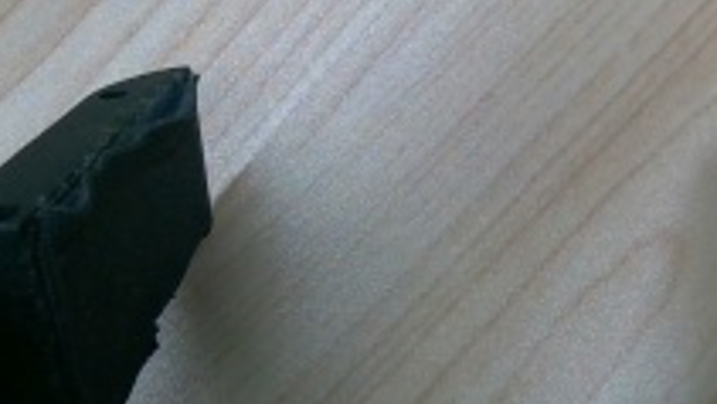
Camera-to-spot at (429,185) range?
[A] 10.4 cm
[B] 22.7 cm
[A] 10.4 cm
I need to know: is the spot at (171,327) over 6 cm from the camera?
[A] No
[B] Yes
[B] Yes
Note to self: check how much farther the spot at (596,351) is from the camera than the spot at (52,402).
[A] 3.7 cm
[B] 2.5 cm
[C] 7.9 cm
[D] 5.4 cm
[B] 2.5 cm
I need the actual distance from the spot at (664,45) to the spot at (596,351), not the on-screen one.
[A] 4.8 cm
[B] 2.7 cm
[A] 4.8 cm
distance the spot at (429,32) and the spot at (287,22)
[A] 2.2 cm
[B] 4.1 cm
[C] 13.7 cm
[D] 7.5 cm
[A] 2.2 cm
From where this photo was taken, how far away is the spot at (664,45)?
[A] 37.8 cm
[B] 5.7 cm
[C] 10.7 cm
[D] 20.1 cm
[C] 10.7 cm
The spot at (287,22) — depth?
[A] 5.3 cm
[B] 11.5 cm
[B] 11.5 cm
